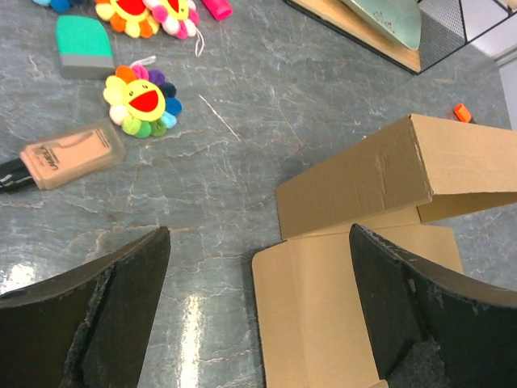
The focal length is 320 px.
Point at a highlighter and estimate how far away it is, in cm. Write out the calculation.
Position in the image: (54, 161)
Opposite edges: (51, 137), (66, 183)
Span in the image = sqrt((66 - 51)**2 + (183 - 137)**2) = 48 px
Actual span ~ 3.7 cm
Distance from the camera = focal length * actual span / span in the image = 320 * 3.7 / 48 = 24.7 cm
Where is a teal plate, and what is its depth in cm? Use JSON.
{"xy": [396, 18], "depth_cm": 54.1}
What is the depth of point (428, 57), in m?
0.62
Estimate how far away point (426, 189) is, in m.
0.21
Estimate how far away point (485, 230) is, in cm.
57.7
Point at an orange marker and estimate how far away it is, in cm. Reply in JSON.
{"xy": [462, 112], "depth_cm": 61.1}
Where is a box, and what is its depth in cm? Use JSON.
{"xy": [424, 170], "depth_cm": 21.1}
